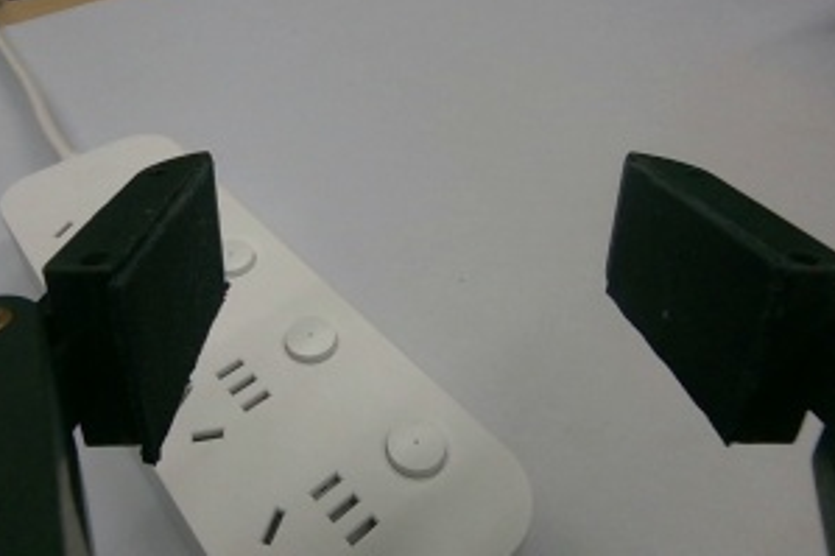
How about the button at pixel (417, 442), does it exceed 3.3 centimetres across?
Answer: No
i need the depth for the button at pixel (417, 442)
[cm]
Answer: About 14.6 centimetres.
